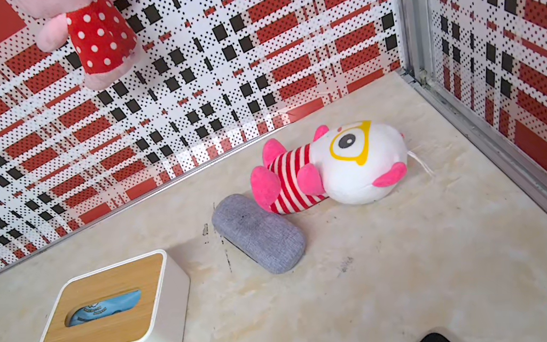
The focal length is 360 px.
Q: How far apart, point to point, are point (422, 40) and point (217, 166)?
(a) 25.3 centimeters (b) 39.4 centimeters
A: (b) 39.4 centimeters
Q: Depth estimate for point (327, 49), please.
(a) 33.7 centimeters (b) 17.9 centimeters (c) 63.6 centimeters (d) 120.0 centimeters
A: (c) 63.6 centimeters
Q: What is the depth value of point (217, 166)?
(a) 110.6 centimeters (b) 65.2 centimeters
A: (b) 65.2 centimeters
